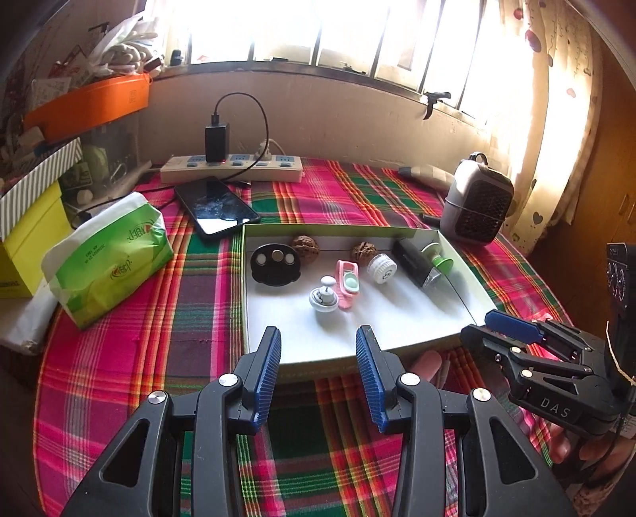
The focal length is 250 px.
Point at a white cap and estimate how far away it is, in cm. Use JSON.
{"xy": [382, 270], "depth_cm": 23.4}
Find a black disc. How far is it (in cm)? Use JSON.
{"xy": [274, 263], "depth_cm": 22.1}
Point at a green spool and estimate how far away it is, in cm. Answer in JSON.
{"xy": [437, 257], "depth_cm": 26.5}
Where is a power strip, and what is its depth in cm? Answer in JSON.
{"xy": [235, 167], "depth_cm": 36.5}
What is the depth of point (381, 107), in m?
0.48
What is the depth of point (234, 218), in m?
0.28
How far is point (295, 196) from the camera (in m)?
0.36
